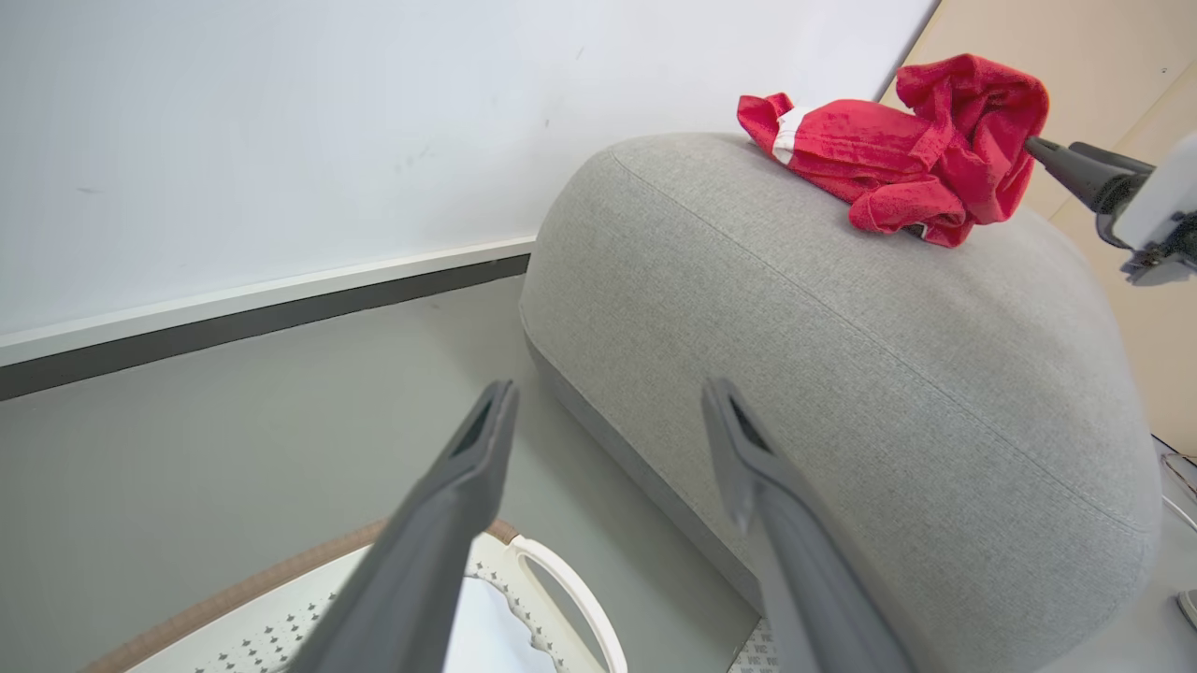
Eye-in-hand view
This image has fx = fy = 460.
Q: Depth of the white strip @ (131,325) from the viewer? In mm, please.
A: 432 millimeters
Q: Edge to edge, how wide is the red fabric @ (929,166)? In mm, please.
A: 179 millimeters
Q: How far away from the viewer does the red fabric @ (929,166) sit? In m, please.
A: 0.347 meters
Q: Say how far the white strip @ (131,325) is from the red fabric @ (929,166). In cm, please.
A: 73.4 centimeters
